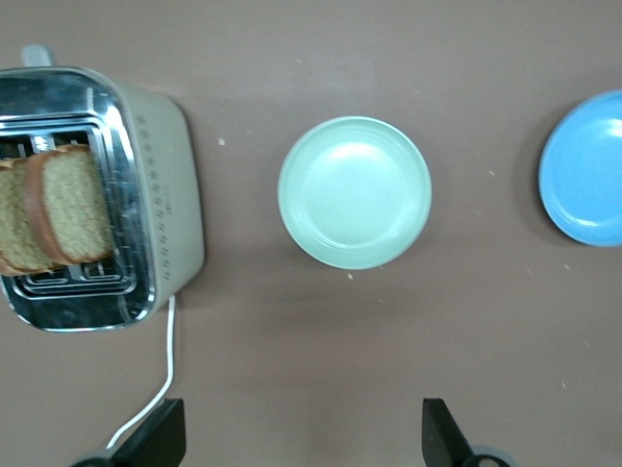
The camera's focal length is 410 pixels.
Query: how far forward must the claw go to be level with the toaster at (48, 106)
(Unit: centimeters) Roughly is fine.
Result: Close to 20 cm.
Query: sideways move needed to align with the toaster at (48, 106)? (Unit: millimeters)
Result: My estimate is 238 mm to the left.
